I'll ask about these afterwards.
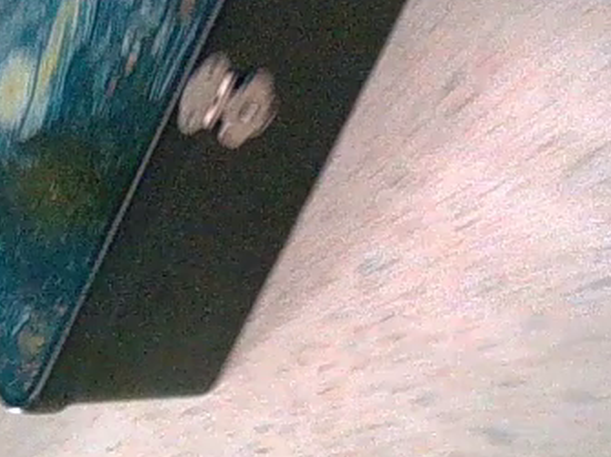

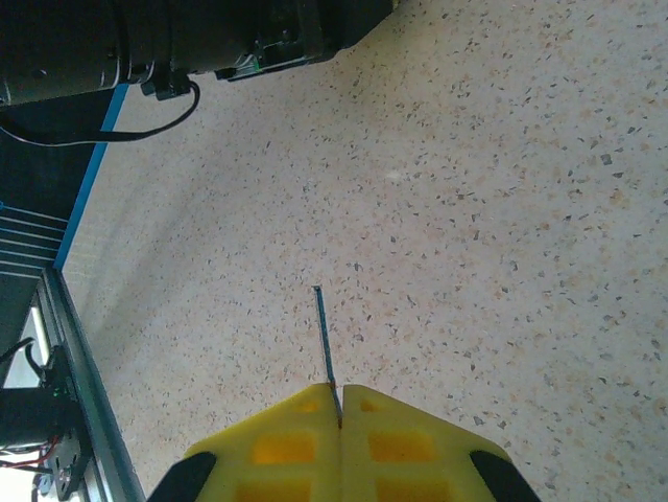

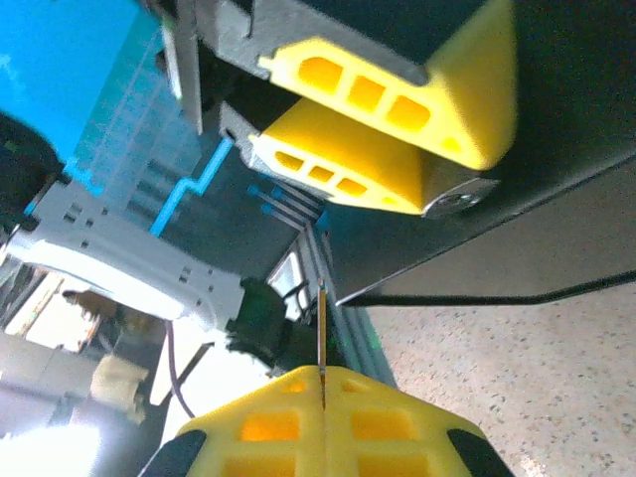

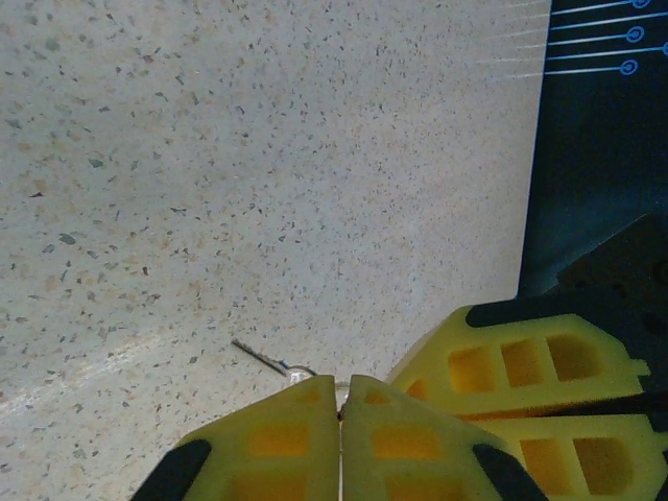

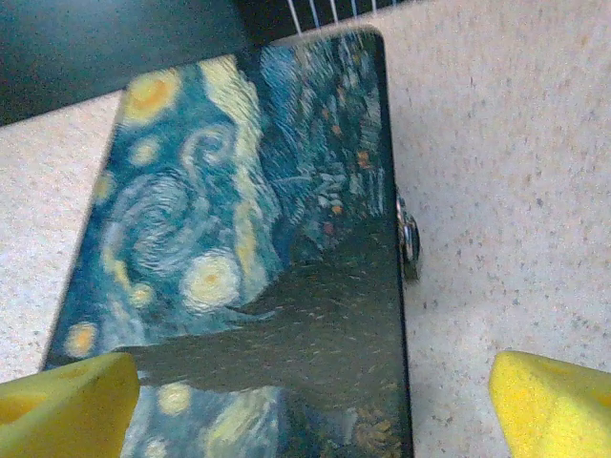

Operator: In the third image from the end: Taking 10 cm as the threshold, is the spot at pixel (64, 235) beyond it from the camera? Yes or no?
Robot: Yes.
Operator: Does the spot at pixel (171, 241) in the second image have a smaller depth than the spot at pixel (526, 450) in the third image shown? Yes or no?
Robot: No.
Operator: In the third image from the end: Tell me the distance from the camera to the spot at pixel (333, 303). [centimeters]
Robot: 51.8 cm.
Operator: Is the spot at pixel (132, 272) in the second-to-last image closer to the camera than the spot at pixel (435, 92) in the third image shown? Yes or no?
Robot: No.
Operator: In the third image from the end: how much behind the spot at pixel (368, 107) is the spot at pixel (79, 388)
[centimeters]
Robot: 433.9 cm.
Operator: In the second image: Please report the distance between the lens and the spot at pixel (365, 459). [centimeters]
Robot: 6.2 cm.
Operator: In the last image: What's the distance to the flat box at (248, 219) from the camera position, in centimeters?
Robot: 18.7 cm.
